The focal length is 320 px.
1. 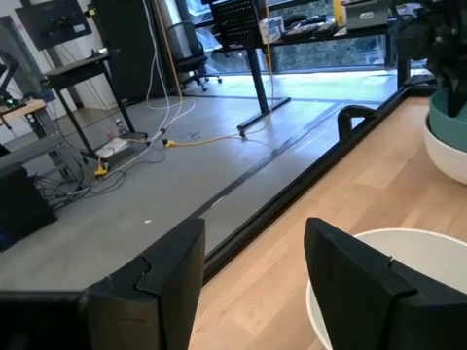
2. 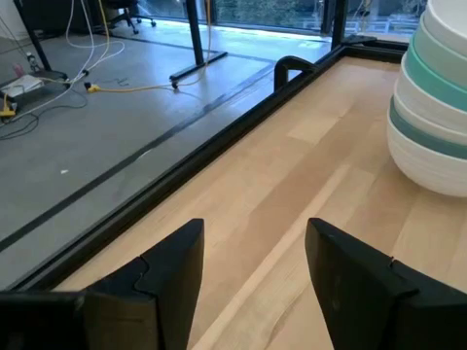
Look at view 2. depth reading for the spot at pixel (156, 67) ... 10.9 ft
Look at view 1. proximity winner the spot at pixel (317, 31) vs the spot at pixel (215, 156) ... The spot at pixel (317, 31)
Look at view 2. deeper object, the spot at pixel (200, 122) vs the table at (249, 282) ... The spot at pixel (200, 122)
